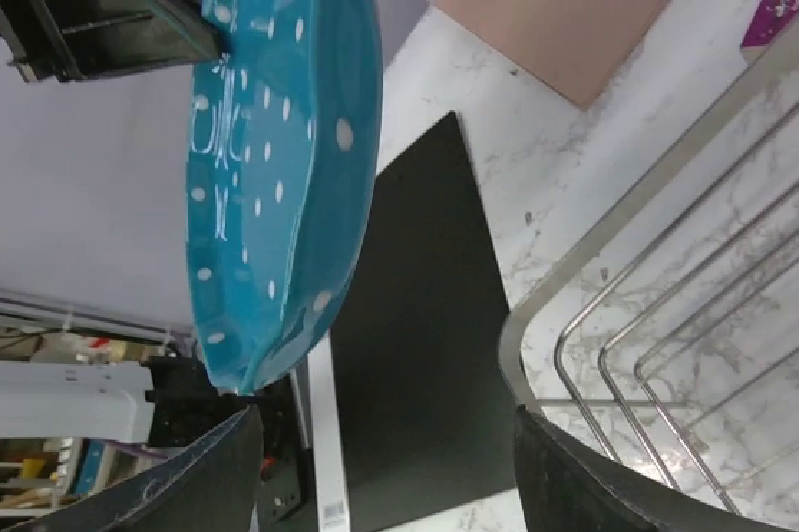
Input: Which direction, left or right, aligns the end effector with the dish rack @ (705, 352)?
Output: To reach the dish rack @ (705, 352), the hand has to go right.
Input: How far is it, along the gripper's heading, from the fingertips to the dish rack @ (705, 352)? A rough figure will do.
Output: Measured along the approach axis, the fingertips are short of the dish rack @ (705, 352) by 101 millimetres.
